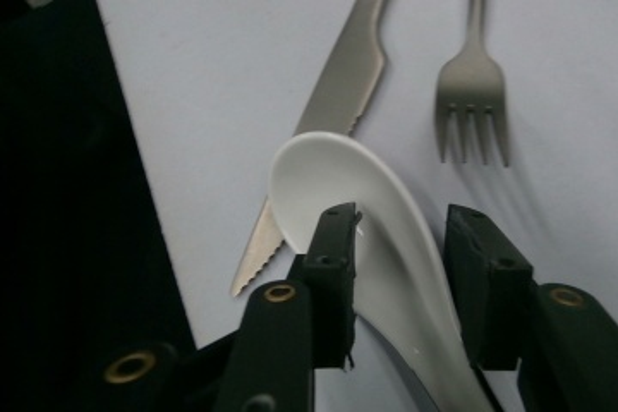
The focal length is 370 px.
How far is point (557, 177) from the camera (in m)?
0.114
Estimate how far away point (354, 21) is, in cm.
14.6
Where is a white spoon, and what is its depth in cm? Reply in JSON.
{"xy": [327, 174], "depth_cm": 10.2}
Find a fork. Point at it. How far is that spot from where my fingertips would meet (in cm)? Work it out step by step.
Where the fingertips would meet: at (393, 227), depth ≈ 11.2 cm
Fork: at (471, 81), depth ≈ 13.0 cm
Ahead = object depth - fingertip depth = 13.0 - 11.2 = 1.8 cm
Right of the fingertips ≈ 2.9 cm
Down from the fingertips ≈ -5.0 cm
Distance = √(ahead² + right² + down²) = √(1.8² + 2.9² + (-5.0)²) = 6.1 cm
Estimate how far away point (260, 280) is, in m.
0.115
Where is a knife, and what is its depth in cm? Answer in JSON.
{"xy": [347, 81], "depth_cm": 13.5}
